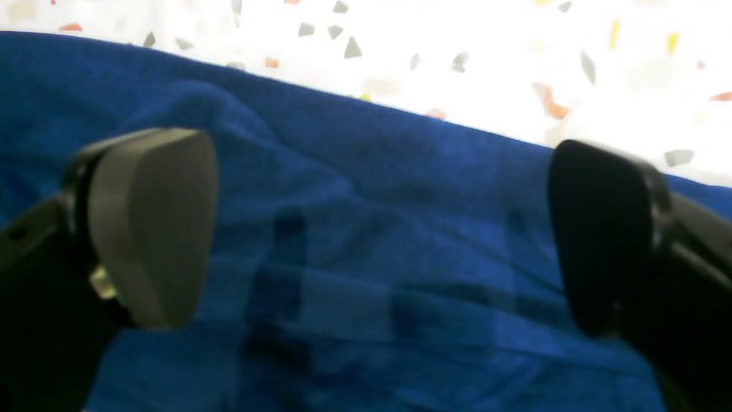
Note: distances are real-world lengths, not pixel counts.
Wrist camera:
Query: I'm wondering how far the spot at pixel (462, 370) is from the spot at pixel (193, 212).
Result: 0.159 m
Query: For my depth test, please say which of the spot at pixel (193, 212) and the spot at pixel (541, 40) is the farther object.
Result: The spot at pixel (541, 40)
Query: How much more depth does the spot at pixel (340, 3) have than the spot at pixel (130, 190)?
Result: 0.146 m
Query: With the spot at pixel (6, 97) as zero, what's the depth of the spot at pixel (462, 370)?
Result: -0.041 m
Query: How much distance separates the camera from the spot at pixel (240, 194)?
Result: 0.222 m
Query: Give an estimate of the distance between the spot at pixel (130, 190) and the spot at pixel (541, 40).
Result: 0.183 m
